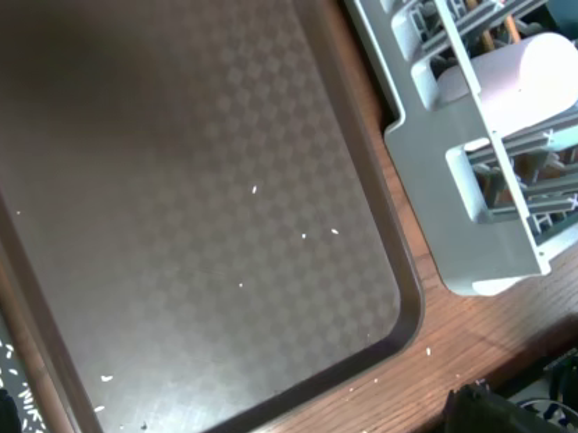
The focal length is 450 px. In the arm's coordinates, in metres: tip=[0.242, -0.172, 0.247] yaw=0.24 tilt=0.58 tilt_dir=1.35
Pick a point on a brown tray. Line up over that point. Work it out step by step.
Brown tray: pixel (152, 123)
Going straight down, the gripper lands at: (131, 314)
Error right in the picture ≈ 0.012 m
Error up in the picture ≈ 0.146 m
Picture right, in the arm's axes = (cos(yaw), sin(yaw)) = (cos(0.24), sin(0.24)) = (0.971, 0.238)
Picture up, in the arm's axes = (-sin(yaw), cos(yaw)) = (-0.238, 0.971)
Move = error right × picture right + error up × picture up = 0.012 × (0.971, 0.238) + 0.146 × (-0.238, 0.971) = (-0.023, 0.145) m
New position = tip + move = (0.242, -0.172) + (-0.023, 0.145) = (0.219, -0.027) m
Length of the move = √((-0.023)² + 0.145²) = 0.147 m
Already lined up (within 0.02 m)? 0.147 ≥ 0.02, so no
